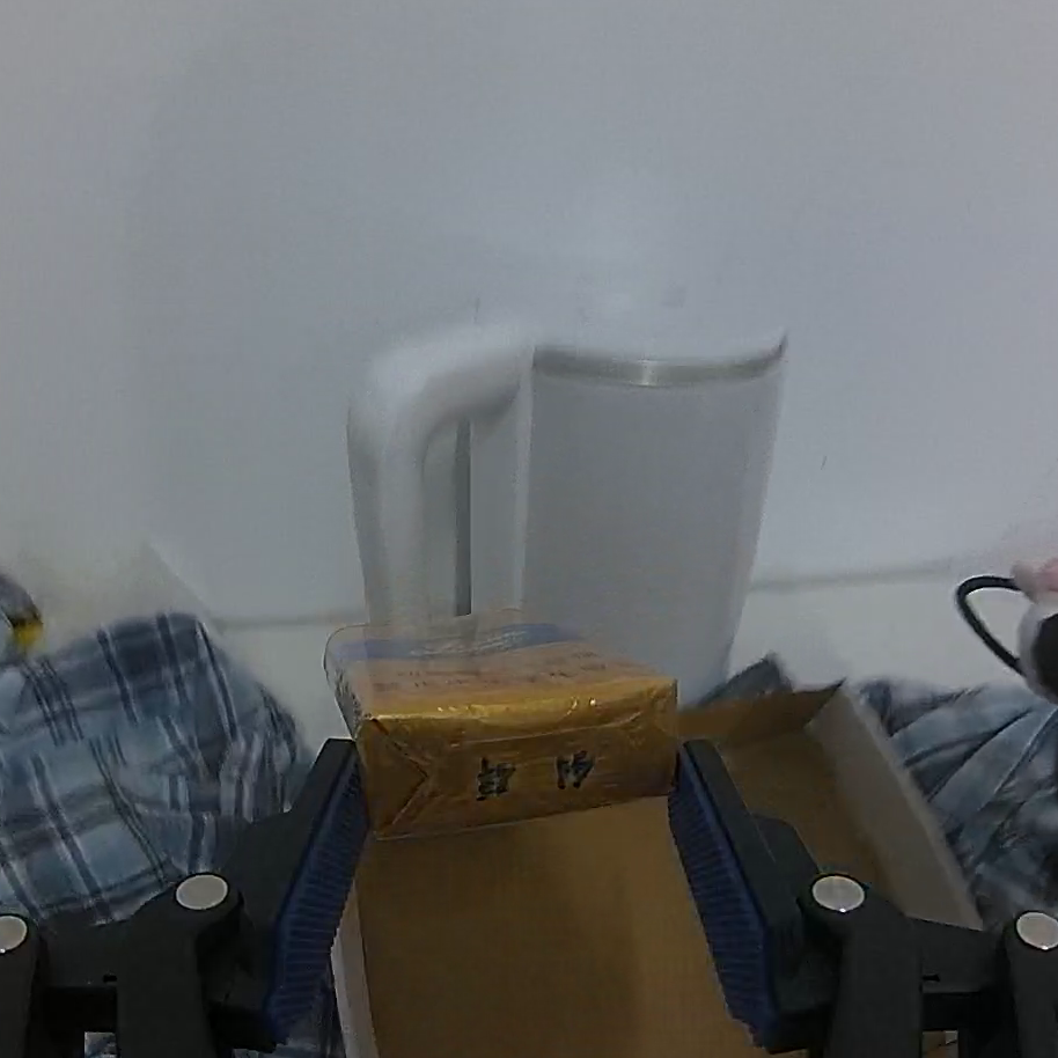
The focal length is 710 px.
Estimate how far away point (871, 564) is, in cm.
48.1
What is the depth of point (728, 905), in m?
0.078
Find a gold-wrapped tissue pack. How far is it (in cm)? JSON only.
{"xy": [509, 746], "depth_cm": 10.6}
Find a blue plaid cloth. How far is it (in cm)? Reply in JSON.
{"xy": [104, 786], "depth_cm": 25.7}
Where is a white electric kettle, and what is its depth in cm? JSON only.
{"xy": [579, 508], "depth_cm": 26.8}
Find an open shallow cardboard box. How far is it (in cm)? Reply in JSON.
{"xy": [556, 1041], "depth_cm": 22.6}
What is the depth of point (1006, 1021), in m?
0.049
